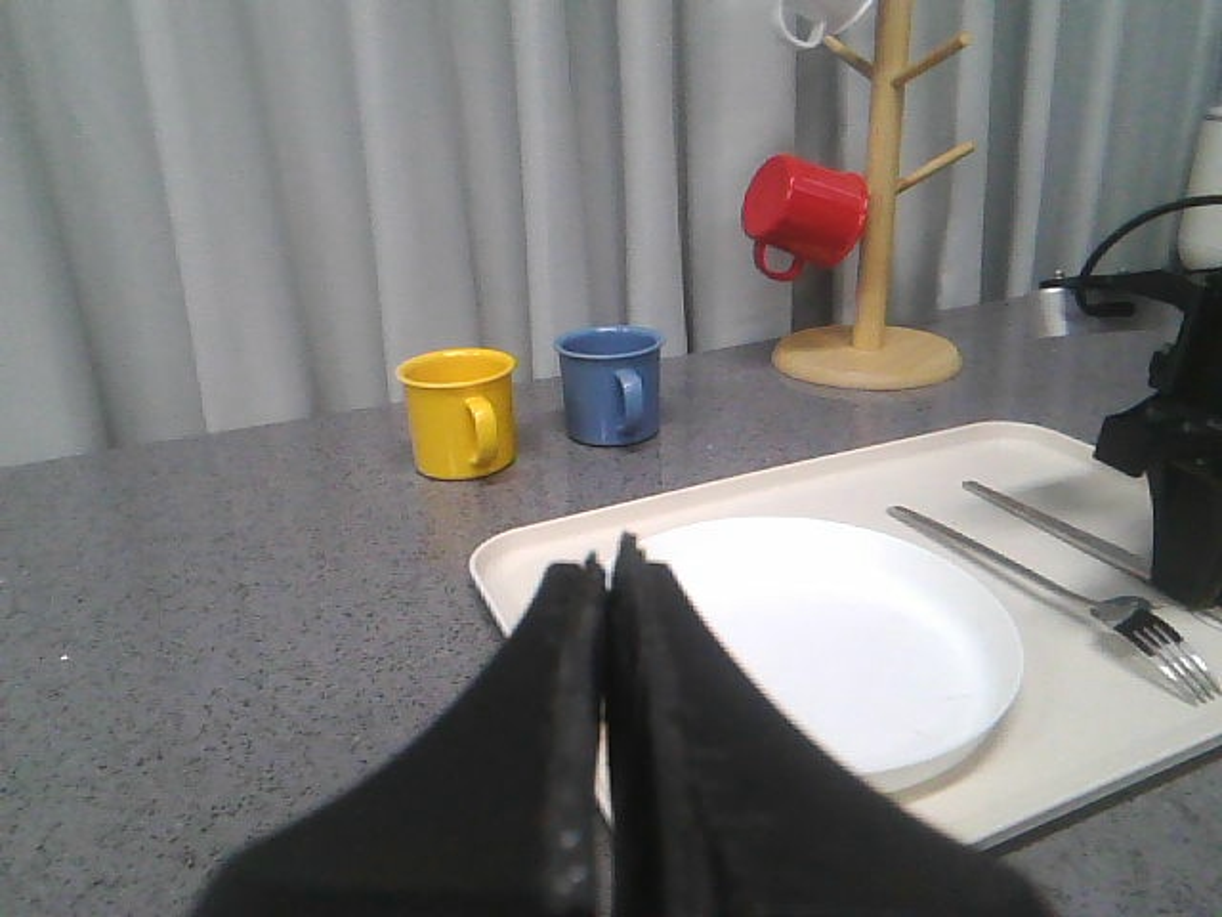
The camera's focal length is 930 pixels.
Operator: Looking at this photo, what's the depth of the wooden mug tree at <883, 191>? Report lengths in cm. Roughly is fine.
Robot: 73 cm.
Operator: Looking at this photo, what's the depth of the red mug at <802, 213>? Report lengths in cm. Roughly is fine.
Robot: 69 cm.
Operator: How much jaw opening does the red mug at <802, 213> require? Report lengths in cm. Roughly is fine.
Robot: 9 cm.
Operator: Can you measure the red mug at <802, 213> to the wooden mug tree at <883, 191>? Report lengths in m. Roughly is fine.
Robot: 0.09 m.
